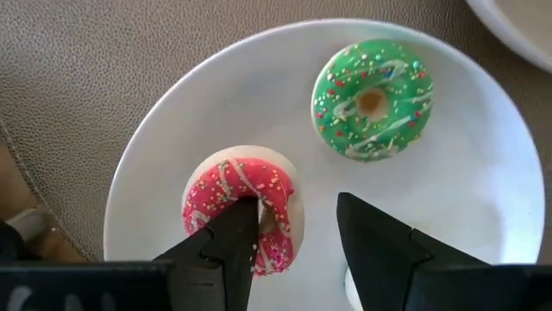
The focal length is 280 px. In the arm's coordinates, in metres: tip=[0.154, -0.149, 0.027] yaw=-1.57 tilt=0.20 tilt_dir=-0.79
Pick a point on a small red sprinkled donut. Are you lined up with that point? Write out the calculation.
Small red sprinkled donut: pixel (246, 171)
Going straight down, the gripper lands at: (303, 207)
Gap right in the picture ~ -0.022 m
Gap up in the picture ~ 0.017 m
Picture right, in the arm's axes = (cos(yaw), sin(yaw)) = (cos(-1.57), sin(-1.57)) = (0.001, -1.000)
Picture up, in the arm's axes = (-sin(yaw), cos(yaw)) = (1.000, 0.001)
Move = gap right * picture right + gap up * picture up = -0.022 * (0.001, -1.000) + 0.017 * (1.000, 0.001) = (0.017, 0.022) m
Goal = tip + move = (0.154, -0.149) + (0.017, 0.022) = (0.171, -0.127) m
Distance to move = sqrt(0.017**2 + 0.022**2) = 0.028 m
Lined up (within 0.02 m)? 0.028 >= 0.02, so no
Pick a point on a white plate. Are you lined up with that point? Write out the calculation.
White plate: pixel (459, 185)
Going straight down, the gripper lands at: (303, 207)
Gap right in the picture ~ 0.086 m
Gap up in the picture ~ -0.002 m
Picture right, in the arm's axes = (cos(yaw), sin(yaw)) = (cos(-1.57), sin(-1.57)) = (0.001, -1.000)
Picture up, in the arm's axes = (-sin(yaw), cos(yaw)) = (1.000, 0.001)
Move = gap right * picture right + gap up * picture up = 0.086 * (0.001, -1.000) + (-0.002) * (1.000, 0.001) = (-0.002, -0.086) m
Goal = tip + move = (0.154, -0.149) + (-0.002, -0.086) = (0.152, -0.235) m
Distance to move = sqrt((-0.002)**2 + (-0.086)**2) = 0.086 m
Lined up (within 0.02 m)? 0.086 >= 0.02, so no
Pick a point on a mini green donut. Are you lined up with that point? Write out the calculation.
Mini green donut: pixel (373, 93)
Going straight down, the gripper lands at: (303, 207)
Gap right in the picture ~ 0.031 m
Gap up in the picture ~ 0.043 m
Picture right, in the arm's axes = (cos(yaw), sin(yaw)) = (cos(-1.57), sin(-1.57)) = (0.001, -1.000)
Picture up, in the arm's axes = (-sin(yaw), cos(yaw)) = (1.000, 0.001)
Move = gap right * picture right + gap up * picture up = 0.031 * (0.001, -1.000) + 0.043 * (1.000, 0.001) = (0.043, -0.031) m
Goal = tip + move = (0.154, -0.149) + (0.043, -0.031) = (0.197, -0.180) m
Distance to move = sqrt(0.043**2 + (-0.031)**2) = 0.053 m
Lined up (within 0.02 m)? 0.053 >= 0.02, so no
